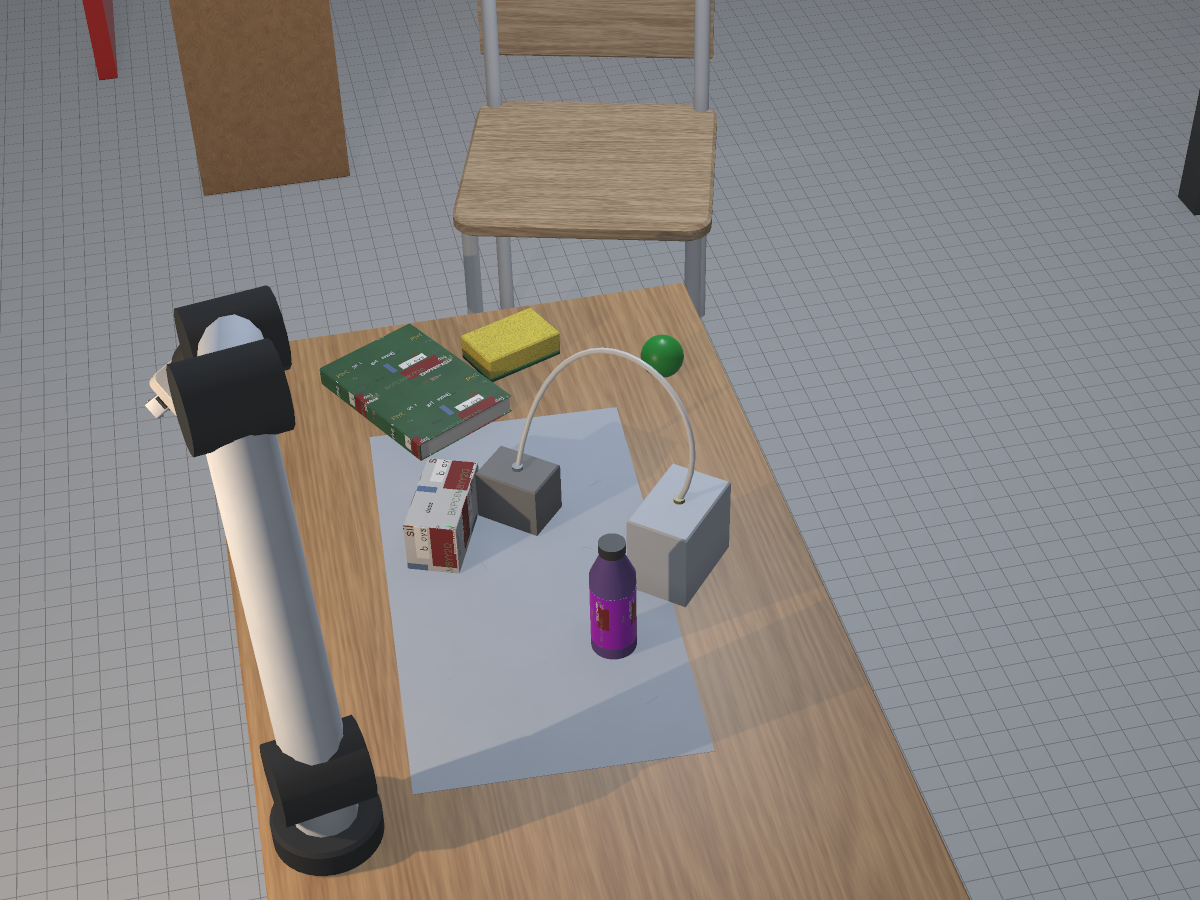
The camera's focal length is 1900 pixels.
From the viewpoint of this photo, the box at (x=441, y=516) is 2.20 meters away.
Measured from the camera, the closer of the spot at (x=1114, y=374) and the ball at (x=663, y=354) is the ball at (x=663, y=354).
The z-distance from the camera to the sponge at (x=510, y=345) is 2.50 meters.
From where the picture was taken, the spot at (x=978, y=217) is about 4.02 meters away.
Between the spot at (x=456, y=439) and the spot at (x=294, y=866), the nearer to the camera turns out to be the spot at (x=294, y=866).
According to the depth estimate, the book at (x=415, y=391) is 2.45 meters from the camera.
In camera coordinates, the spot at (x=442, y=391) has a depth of 2.45 meters.
